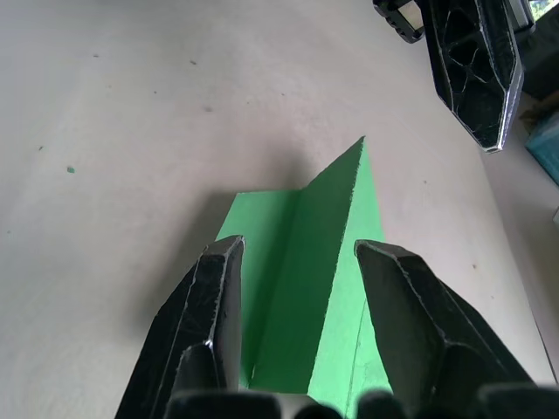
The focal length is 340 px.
Query: How far would I have to move to get from point x=265, y=79 to point x=217, y=324 in a straight line (mm)? A rough figure will do. Spell it out.
Result: Two hundred seven millimetres
Query: How far would I have to move to get from point x=70, y=152 to point x=527, y=295 in a straight line (mm)? A rough figure will do. Spell it out.
Result: Three hundred forty-three millimetres
Query: How far would I have to move to get from point x=232, y=209 to point x=409, y=276 in a straight line (mm)? A rough figure will do. Spell it out.
Result: One hundred twelve millimetres
Query: Is point x=70, y=152 nearer the camera than point x=527, y=295 is?
Result: Yes
